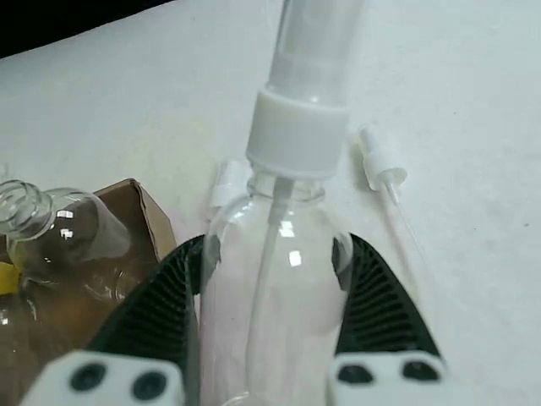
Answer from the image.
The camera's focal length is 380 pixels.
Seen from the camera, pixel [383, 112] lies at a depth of 11.2 in.
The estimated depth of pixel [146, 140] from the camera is 12.0 in.
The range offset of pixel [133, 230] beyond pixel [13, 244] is 3.0 in.
